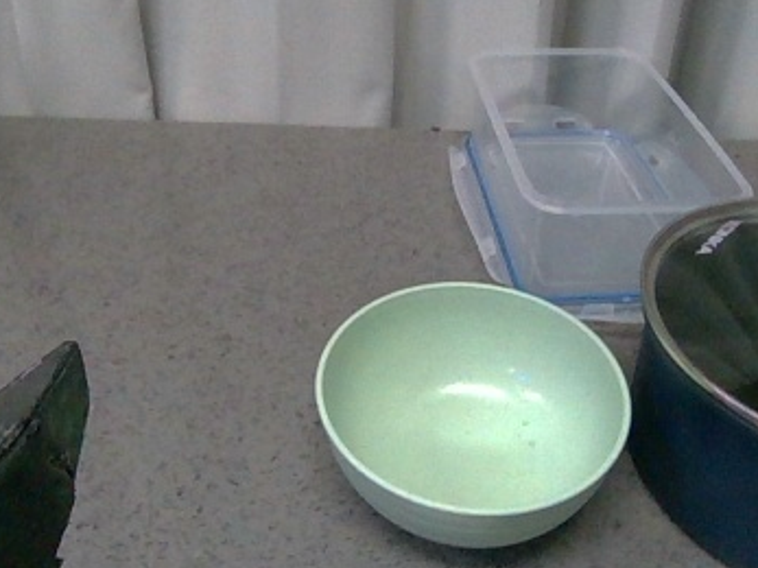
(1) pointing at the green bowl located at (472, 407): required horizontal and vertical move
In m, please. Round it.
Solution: Right 0.05m, down 0.26m.
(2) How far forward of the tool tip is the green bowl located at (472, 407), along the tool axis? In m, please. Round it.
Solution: 0.24m.
